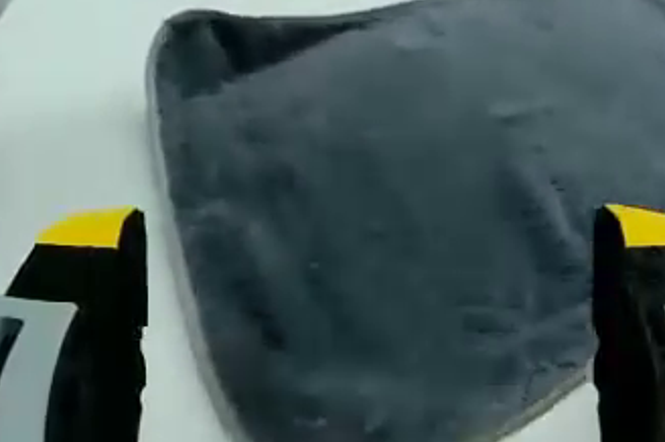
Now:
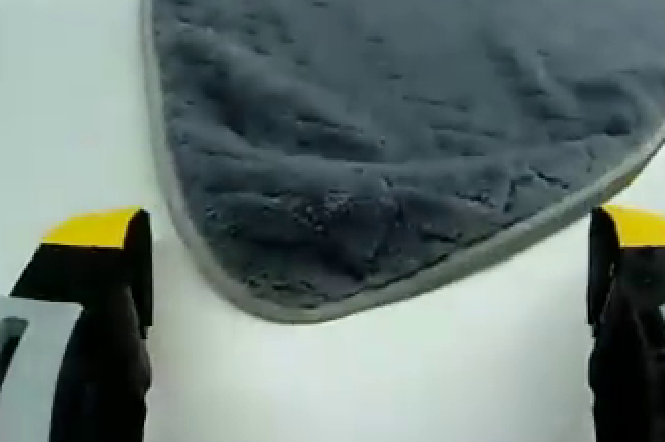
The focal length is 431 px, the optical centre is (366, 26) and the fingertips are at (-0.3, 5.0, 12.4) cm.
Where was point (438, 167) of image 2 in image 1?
[458, 354]
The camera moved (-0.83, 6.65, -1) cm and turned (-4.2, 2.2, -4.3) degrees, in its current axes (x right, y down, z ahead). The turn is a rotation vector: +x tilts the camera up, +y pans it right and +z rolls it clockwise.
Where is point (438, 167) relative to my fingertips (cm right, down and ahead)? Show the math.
In image 1: (458, 354)
Lens distortion: too large to triangulate
Estimated depth ~ 15.0 cm
Right of the camera ~ 2.7 cm
Down from the camera ~ 5.2 cm
Offset = (right, down, depth) - fingertips = (2.7, 5.2, 15.0) - (-0.3, 5.0, 12.4) = (3.0, 0.2, 2.6) cm
Would closing now pinch that exact spot? no
